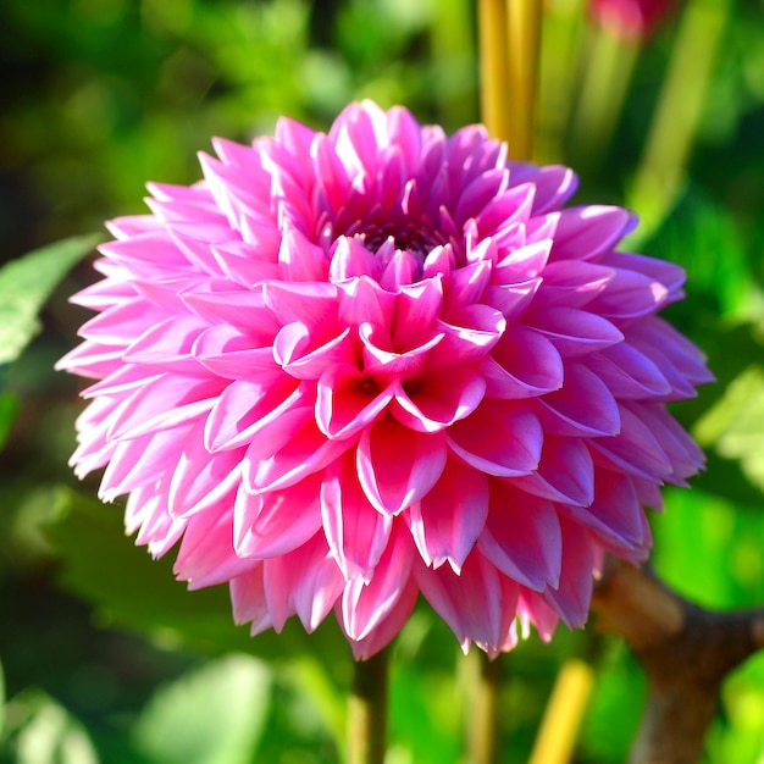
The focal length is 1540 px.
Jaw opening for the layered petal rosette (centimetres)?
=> Around 10.3 centimetres.
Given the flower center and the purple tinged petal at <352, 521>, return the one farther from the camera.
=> The flower center.
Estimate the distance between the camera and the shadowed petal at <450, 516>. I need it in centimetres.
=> Around 24.8 centimetres.
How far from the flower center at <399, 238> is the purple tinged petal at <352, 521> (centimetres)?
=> Around 6.2 centimetres.
